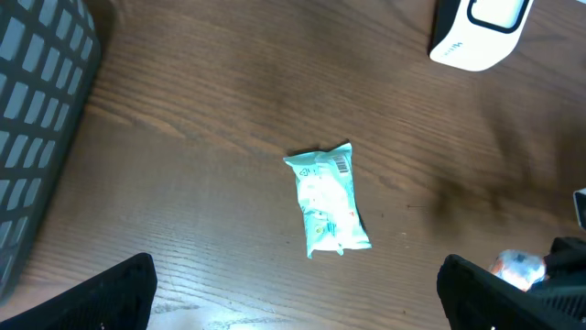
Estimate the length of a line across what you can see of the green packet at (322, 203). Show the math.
Actual size: about 6.1 cm
Edge pixels: (301, 209), (354, 196)
Apparent size = sqrt((354 - 301)^2 + (209 - 196)^2) = 55 px
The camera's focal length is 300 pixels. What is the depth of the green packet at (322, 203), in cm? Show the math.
Depth = focal length * actual size / apparent size = 300 * 6.1 / 55 = 33.3 cm
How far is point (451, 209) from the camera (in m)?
0.397
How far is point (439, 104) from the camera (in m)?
0.401
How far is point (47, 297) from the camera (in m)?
0.310
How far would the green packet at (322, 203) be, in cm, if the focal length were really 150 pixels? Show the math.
Depth = focal length * actual size / apparent size = 150 * 6.1 / 55 = 16.6 cm
